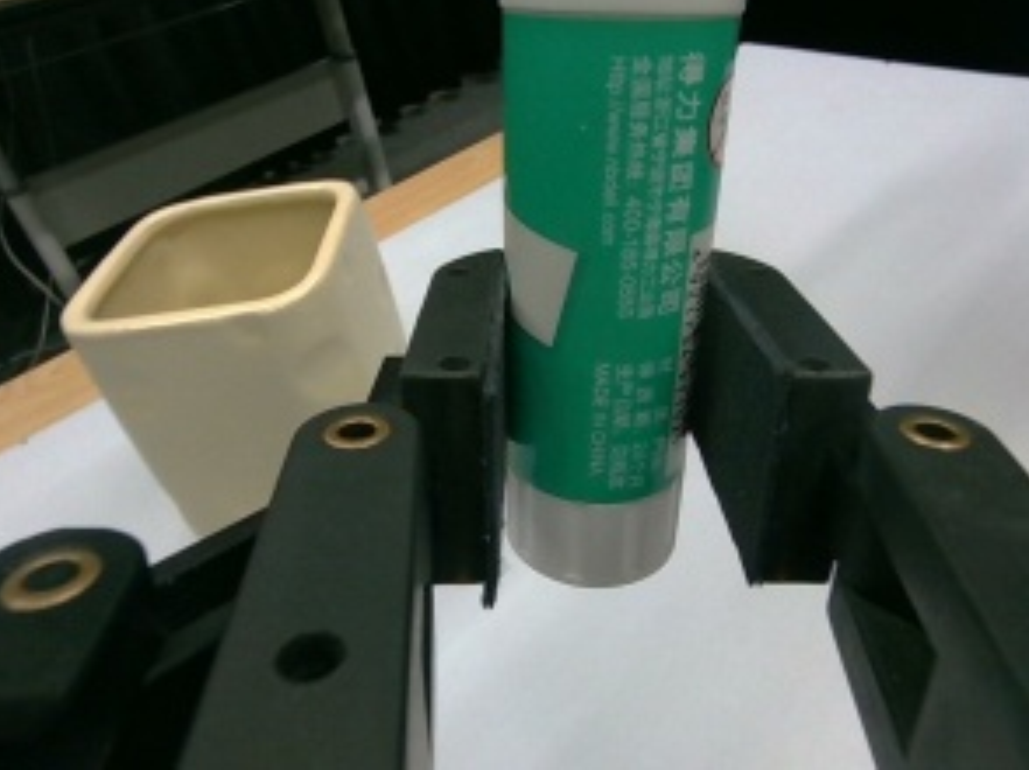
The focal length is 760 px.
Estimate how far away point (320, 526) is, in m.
0.06
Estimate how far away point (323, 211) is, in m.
0.26
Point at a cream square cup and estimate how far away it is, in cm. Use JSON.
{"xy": [229, 320], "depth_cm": 20.4}
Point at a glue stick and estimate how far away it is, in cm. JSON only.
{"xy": [621, 1], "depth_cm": 7.8}
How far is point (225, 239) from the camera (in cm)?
27.4
